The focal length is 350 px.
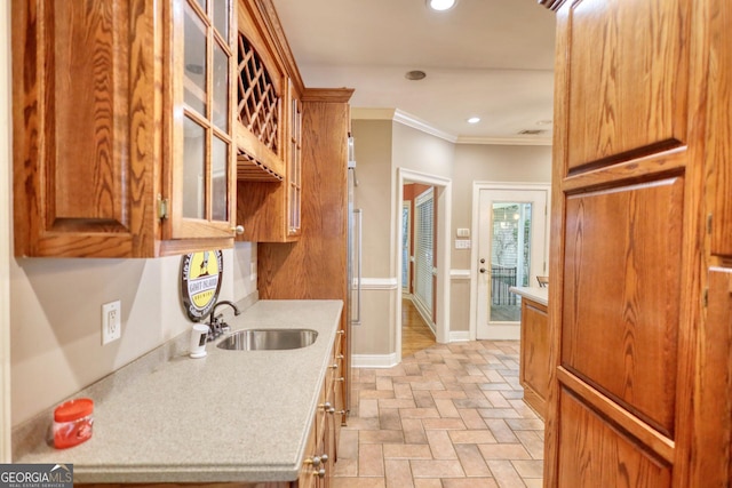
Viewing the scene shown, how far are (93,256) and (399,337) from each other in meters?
3.48

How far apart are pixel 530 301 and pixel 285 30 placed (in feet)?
8.80

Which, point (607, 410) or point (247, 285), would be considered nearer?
point (607, 410)

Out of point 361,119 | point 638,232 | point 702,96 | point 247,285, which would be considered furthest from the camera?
point 361,119

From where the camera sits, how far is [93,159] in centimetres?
79

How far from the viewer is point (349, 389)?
8.85ft

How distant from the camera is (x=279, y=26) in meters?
1.77

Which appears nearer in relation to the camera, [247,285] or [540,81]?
[247,285]

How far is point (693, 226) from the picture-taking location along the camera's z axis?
76cm

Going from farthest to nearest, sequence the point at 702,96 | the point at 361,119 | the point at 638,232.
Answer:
the point at 361,119, the point at 638,232, the point at 702,96

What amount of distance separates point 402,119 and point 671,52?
126 inches

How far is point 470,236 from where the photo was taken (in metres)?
4.75

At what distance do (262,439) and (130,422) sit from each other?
386mm

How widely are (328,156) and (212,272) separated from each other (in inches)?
48.8

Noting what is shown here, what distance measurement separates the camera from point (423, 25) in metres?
2.20

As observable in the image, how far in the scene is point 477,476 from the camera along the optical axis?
2135 mm

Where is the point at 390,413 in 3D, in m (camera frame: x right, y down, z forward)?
(0.20, 1.37, 2.86)

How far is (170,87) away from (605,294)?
4.20ft

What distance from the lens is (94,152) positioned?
0.79m

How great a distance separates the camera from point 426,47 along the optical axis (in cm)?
245

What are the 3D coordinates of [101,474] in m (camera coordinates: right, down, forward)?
(-0.59, 0.52, 0.79)

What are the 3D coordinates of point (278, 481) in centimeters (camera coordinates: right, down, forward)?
(-20, 55, 82)
